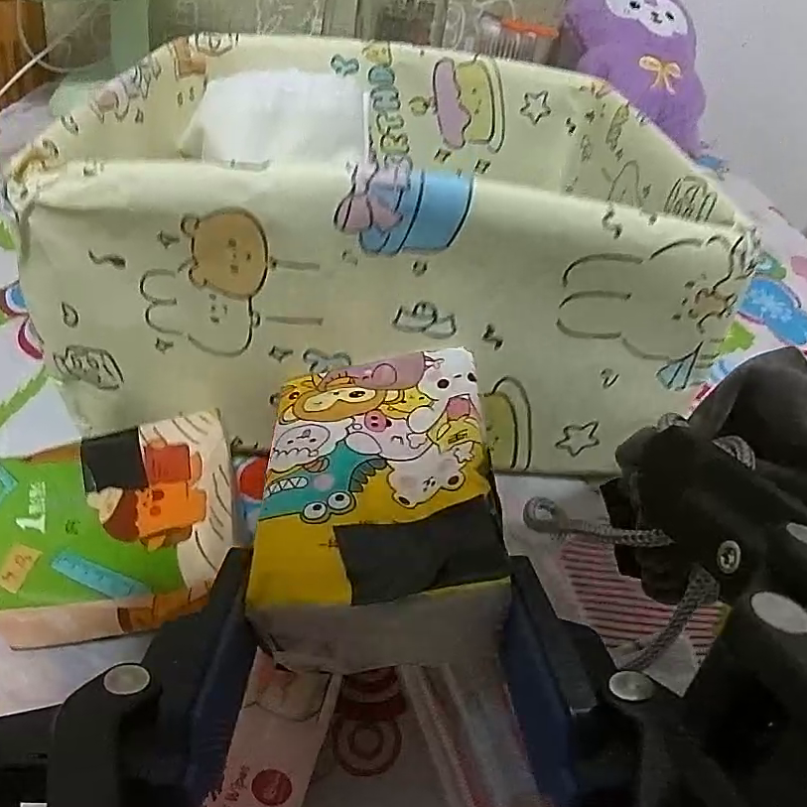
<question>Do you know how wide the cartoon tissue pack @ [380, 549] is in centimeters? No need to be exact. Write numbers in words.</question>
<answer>five centimetres</answer>
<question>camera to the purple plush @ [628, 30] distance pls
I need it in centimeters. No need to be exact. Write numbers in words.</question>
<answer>forty-four centimetres</answer>
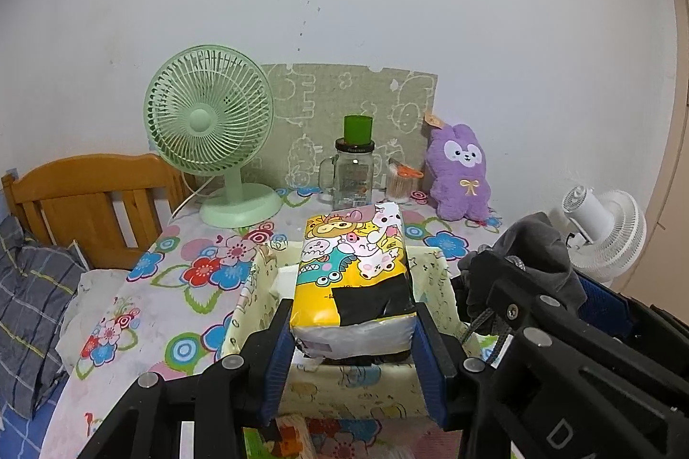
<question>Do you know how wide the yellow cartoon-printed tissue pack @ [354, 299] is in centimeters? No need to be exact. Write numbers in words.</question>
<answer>five centimetres</answer>
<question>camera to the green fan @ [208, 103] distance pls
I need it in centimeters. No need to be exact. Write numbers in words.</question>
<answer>thirty-six centimetres</answer>
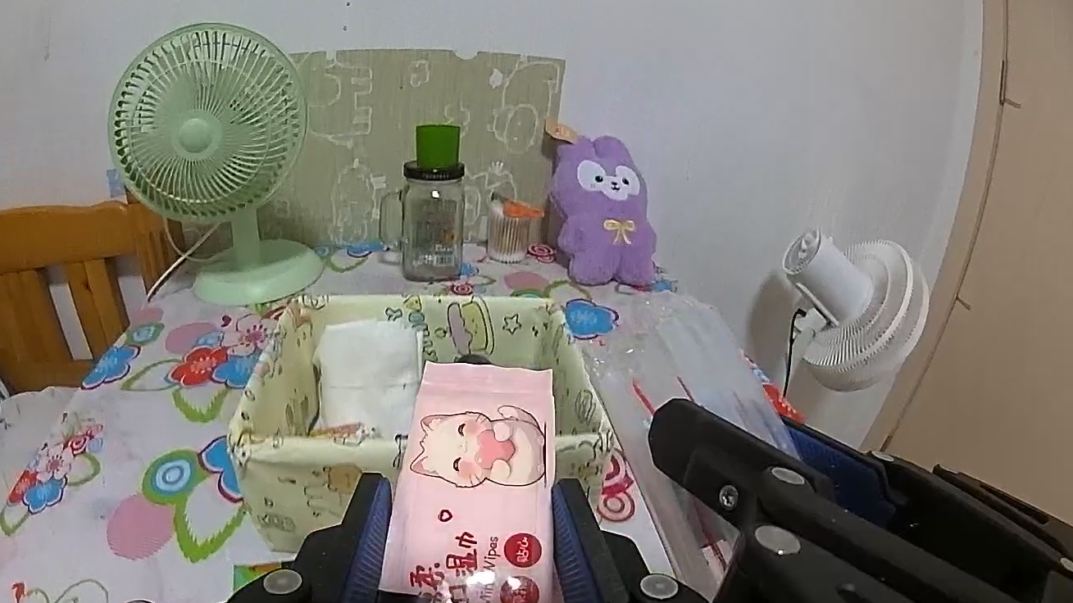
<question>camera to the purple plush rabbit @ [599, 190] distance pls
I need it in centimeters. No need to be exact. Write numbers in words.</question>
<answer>sixty-one centimetres</answer>
